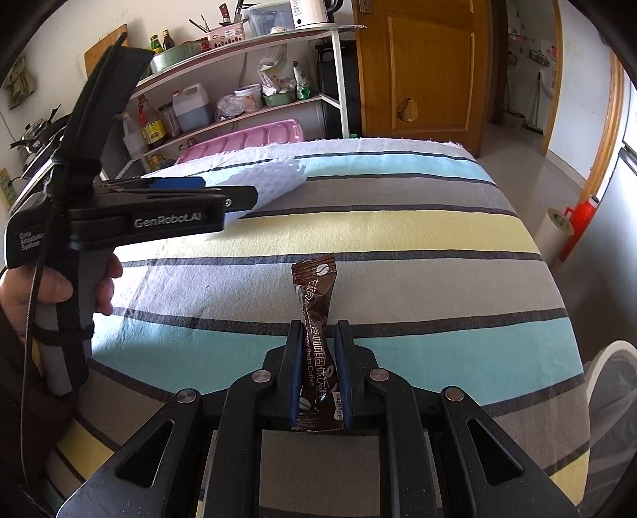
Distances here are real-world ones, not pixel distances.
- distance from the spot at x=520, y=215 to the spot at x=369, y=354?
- 1.277 m
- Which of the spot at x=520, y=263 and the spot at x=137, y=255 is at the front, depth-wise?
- the spot at x=520, y=263
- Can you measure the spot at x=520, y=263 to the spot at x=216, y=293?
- 0.219 m
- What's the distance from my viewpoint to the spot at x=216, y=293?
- 0.154 m
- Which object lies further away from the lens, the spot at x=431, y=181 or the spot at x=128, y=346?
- the spot at x=431, y=181
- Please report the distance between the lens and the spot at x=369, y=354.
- 0.094 m
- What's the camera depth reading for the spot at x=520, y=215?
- 0.870 m
